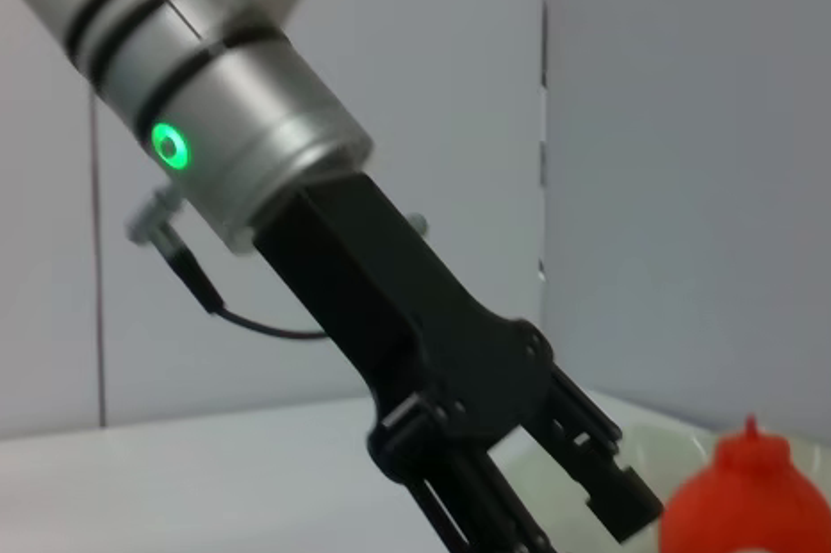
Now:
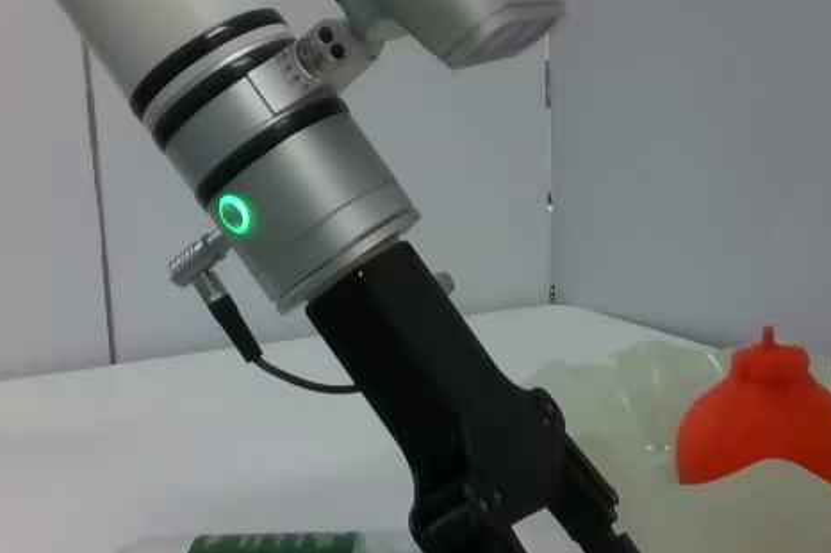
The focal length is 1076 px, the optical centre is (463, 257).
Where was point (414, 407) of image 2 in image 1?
moved
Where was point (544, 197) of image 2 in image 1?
[536, 265]
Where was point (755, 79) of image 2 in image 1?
[743, 167]
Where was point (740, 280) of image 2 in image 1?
[727, 362]
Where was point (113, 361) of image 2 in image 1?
[103, 424]
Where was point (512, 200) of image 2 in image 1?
[504, 274]
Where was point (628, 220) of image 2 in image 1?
[618, 298]
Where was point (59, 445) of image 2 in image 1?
[48, 510]
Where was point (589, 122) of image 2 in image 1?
[582, 200]
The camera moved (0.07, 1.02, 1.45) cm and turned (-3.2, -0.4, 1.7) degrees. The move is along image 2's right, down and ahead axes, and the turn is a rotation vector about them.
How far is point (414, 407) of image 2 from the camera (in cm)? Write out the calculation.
In image 1: it moved, so can't triangulate
Depth by eye: about 31.1 cm
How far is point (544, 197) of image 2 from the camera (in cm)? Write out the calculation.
In image 1: (536, 265)
Lens distortion: small
Without the rotation = (536, 265) rotated by (3.2, 0.4, -1.7) degrees = (543, 203)
Shift in y = 203 - 197 = 6 px, too small to triangulate
Depth by eye: about 102.1 cm
